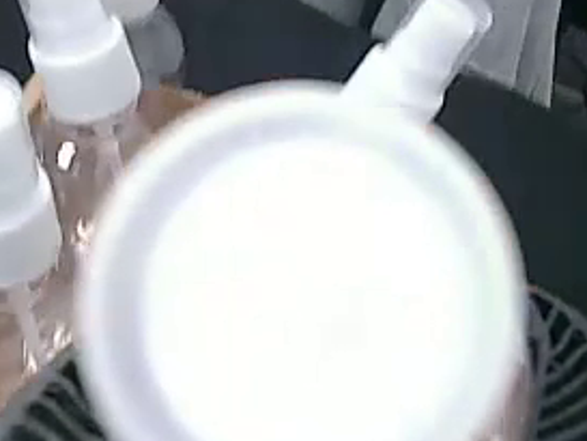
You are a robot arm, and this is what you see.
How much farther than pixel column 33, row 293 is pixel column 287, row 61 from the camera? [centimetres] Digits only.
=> 22.3
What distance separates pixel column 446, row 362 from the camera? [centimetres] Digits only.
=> 10.1
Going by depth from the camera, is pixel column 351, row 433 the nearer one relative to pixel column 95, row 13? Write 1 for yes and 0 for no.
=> 1
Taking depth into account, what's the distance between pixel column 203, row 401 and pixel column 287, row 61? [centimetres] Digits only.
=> 36.9
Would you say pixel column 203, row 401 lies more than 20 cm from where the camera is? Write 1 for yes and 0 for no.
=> 0
